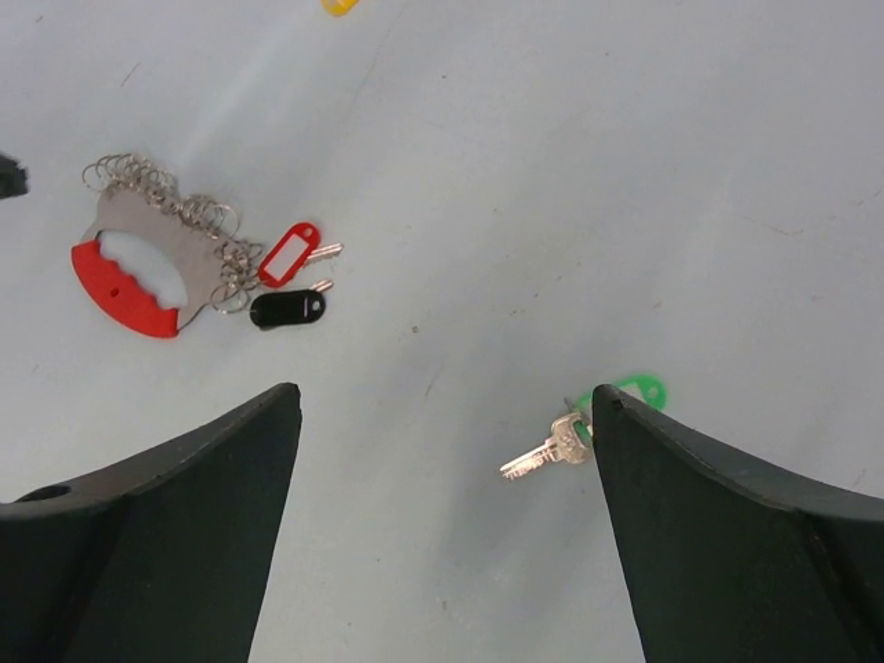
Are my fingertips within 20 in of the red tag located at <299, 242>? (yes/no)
yes
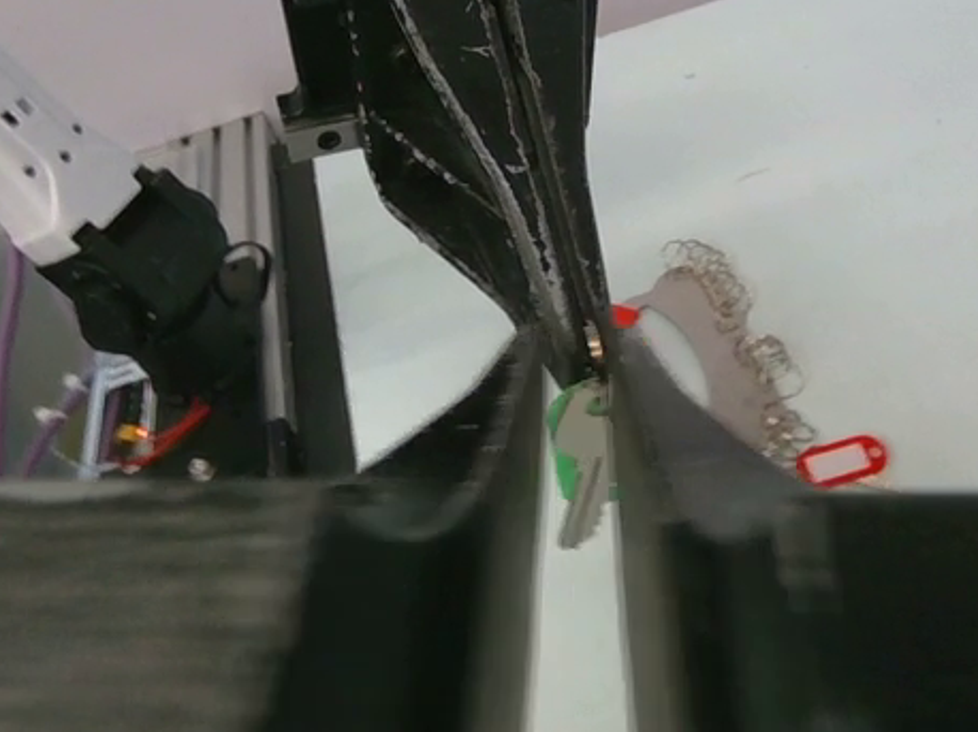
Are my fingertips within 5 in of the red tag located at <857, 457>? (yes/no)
no
